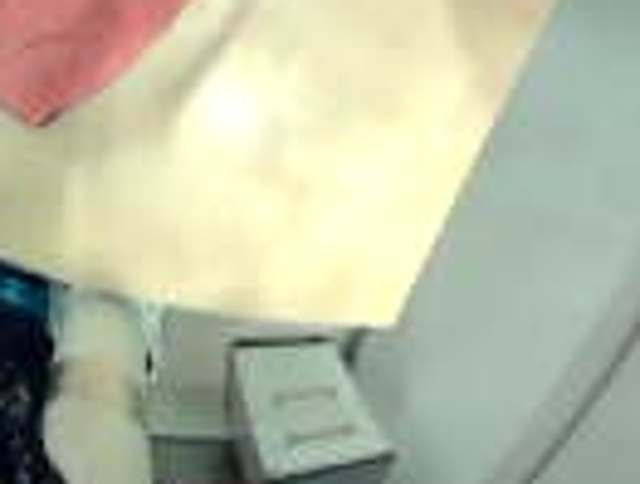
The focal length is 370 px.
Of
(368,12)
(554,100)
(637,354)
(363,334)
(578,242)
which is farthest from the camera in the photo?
(363,334)

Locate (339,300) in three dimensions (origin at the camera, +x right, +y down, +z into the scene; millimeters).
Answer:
(21, 69, 453)

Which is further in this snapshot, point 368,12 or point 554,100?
point 554,100

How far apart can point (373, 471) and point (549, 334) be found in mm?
728

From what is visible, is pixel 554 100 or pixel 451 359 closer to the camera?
pixel 554 100

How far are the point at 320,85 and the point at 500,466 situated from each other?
0.959 meters

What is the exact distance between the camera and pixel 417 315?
43.57 inches

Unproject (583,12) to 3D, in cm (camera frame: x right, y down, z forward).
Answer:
(62.5, -59.4, 64.2)

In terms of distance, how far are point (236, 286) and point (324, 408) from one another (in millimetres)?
941

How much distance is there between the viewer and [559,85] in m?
0.709

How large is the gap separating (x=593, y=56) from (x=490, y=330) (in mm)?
748

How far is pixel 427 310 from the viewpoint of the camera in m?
1.068

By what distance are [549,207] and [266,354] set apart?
1.068 m

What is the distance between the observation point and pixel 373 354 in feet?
4.263

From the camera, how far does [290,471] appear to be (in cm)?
99.0

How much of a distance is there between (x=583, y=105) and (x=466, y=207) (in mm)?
431

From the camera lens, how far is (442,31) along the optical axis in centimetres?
31.1

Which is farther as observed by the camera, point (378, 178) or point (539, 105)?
point (539, 105)

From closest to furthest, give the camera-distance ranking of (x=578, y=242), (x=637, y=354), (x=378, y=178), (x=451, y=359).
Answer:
(x=378, y=178), (x=637, y=354), (x=578, y=242), (x=451, y=359)

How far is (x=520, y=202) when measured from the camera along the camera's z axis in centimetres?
80.0

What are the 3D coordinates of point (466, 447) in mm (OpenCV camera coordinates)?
(341, 576, 903)

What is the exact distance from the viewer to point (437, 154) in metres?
0.383

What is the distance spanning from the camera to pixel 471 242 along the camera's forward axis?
935 mm
